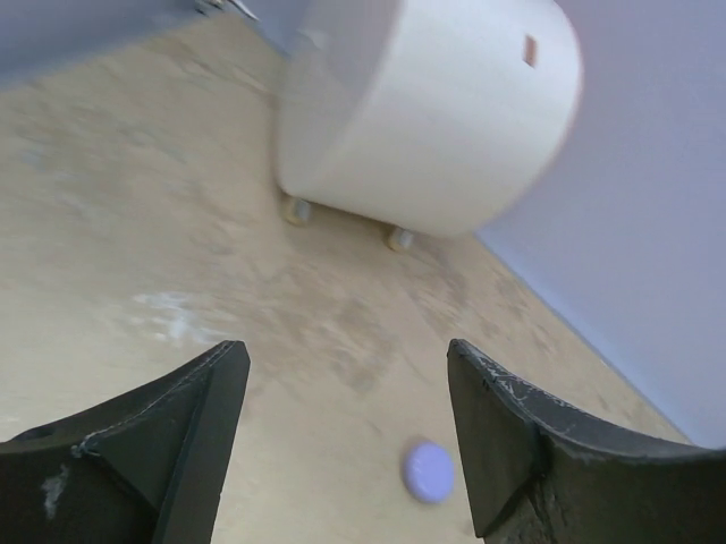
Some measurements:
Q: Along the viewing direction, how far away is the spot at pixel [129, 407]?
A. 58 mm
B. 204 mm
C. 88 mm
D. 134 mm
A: C
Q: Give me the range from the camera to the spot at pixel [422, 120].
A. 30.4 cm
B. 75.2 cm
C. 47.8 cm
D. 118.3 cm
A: A
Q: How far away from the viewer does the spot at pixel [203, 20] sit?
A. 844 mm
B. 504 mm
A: B
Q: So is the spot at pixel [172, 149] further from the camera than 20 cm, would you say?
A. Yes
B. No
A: A
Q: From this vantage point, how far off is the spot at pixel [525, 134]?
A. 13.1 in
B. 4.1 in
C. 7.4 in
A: A
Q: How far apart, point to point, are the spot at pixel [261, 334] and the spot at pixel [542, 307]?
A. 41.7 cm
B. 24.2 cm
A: A
